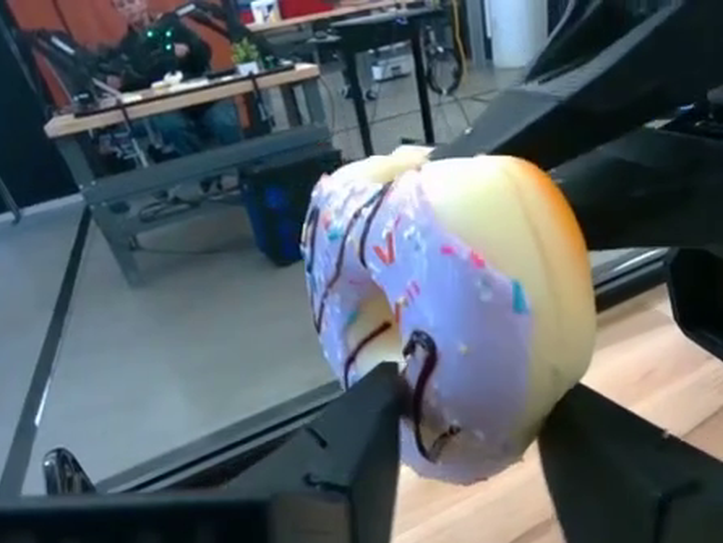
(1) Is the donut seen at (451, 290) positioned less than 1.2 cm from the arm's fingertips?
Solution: No
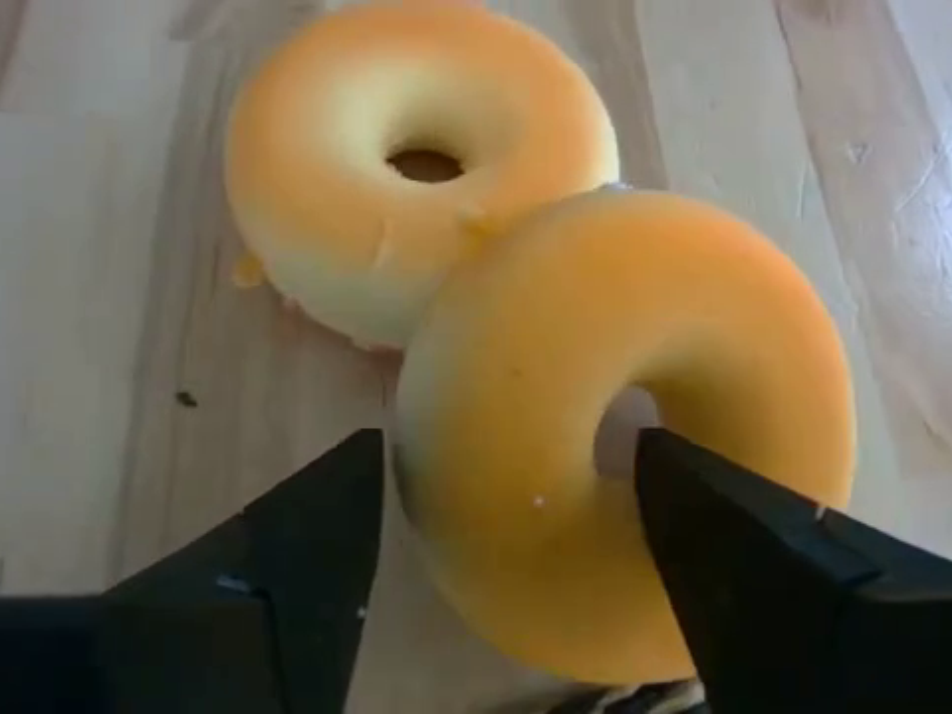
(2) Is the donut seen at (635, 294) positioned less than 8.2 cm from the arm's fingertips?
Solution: Yes
